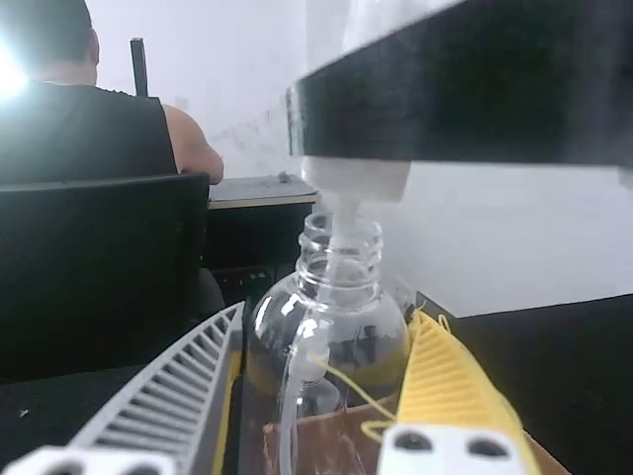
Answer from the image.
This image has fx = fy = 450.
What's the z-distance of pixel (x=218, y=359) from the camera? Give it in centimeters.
I'd say 10.3 centimeters.
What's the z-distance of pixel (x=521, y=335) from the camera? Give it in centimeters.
I'd say 52.5 centimeters.
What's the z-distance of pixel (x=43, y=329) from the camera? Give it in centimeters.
I'd say 61.5 centimeters.
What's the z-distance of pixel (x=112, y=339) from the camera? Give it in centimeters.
I'd say 66.8 centimeters.
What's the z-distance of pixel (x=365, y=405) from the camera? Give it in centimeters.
I'd say 10.5 centimeters.
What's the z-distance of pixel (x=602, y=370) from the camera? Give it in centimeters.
I'd say 45.1 centimeters.
